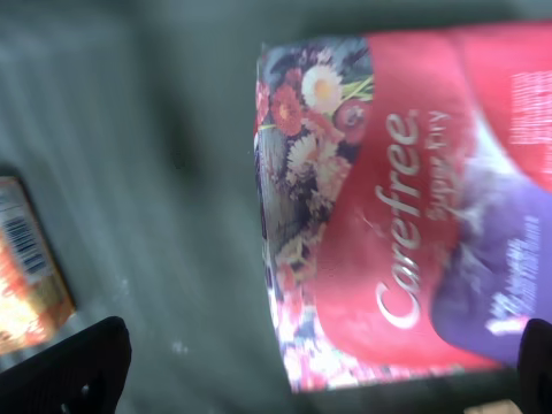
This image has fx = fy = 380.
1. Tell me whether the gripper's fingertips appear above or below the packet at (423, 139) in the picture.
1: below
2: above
1
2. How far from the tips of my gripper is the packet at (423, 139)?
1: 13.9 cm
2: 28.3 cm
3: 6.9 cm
3
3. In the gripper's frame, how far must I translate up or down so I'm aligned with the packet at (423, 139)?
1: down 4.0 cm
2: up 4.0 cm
2
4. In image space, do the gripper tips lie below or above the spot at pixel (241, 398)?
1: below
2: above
2
